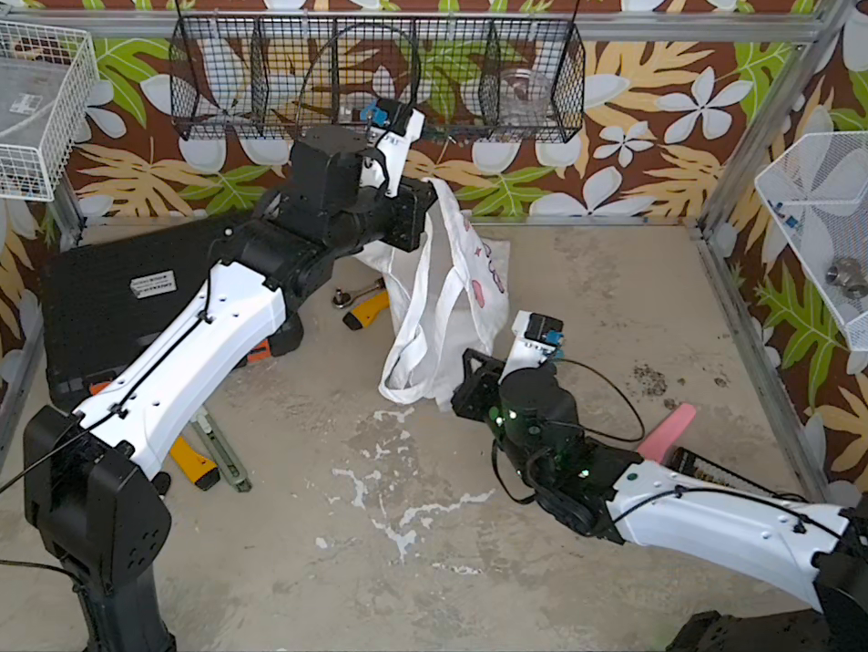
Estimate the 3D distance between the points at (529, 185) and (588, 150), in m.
0.118
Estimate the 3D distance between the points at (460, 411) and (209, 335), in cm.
35.1
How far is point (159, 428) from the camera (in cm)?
47.7
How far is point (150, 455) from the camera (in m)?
0.482
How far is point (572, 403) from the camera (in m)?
0.630
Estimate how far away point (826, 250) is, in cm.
95.7
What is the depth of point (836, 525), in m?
0.469
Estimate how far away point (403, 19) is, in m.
0.931
